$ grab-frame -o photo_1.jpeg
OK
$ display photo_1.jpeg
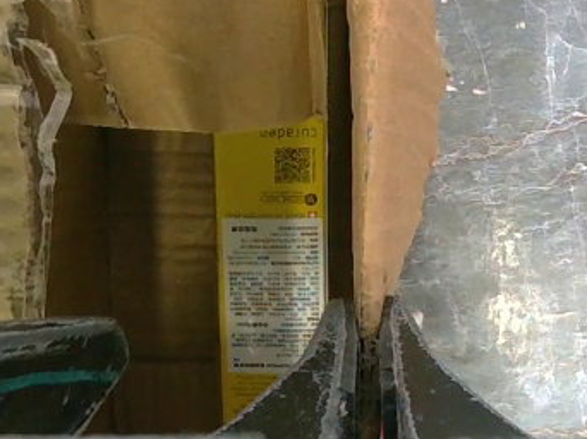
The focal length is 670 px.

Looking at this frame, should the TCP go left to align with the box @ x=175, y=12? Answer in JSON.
{"estimate": true}
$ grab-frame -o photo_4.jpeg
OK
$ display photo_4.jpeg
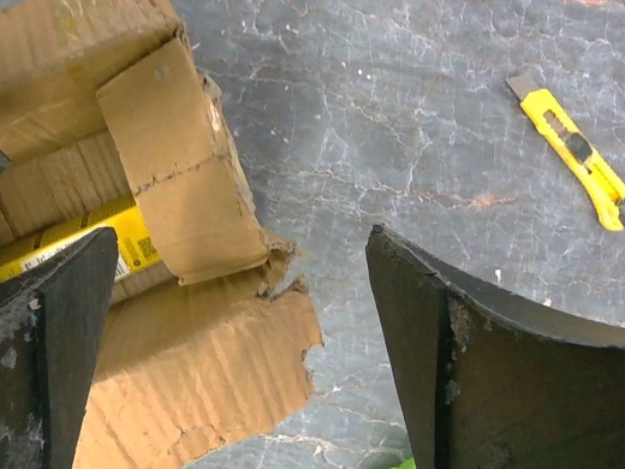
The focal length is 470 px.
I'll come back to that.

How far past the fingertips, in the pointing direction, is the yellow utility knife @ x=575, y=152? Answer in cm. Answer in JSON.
{"estimate_cm": 15.3}
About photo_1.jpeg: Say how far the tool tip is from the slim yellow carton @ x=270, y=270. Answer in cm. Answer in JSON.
{"estimate_cm": 8.3}
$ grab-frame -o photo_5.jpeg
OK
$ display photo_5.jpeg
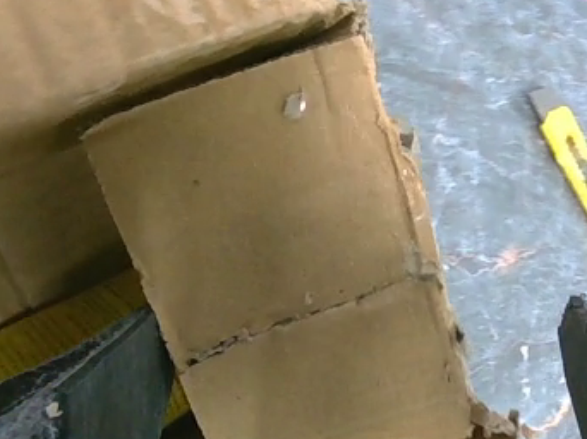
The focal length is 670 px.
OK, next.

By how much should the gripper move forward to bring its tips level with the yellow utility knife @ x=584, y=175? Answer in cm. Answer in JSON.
{"estimate_cm": 19.9}
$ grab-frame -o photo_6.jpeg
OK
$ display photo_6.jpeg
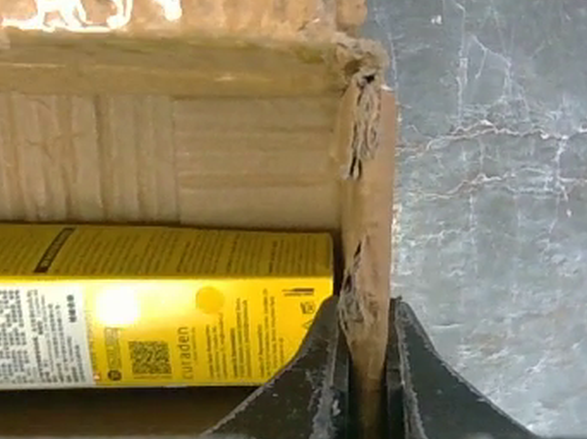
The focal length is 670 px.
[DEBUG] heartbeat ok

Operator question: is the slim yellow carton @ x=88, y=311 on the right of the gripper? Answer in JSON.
{"estimate": false}
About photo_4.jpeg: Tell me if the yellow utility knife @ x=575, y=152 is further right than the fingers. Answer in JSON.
{"estimate": true}
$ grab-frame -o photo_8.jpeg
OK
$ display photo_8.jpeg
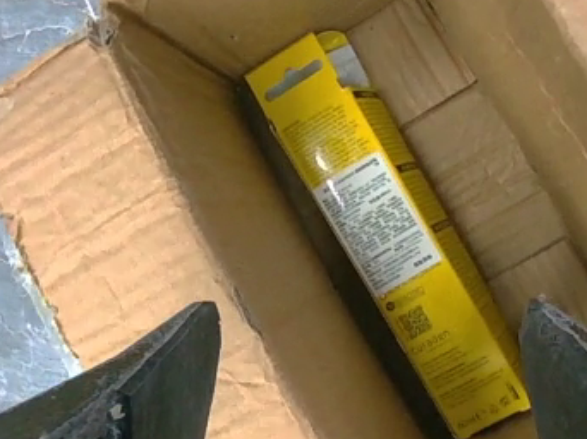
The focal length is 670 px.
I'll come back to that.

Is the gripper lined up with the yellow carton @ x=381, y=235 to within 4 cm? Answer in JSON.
{"estimate": false}
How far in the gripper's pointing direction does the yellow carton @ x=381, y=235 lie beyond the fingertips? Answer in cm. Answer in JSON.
{"estimate_cm": 10.1}
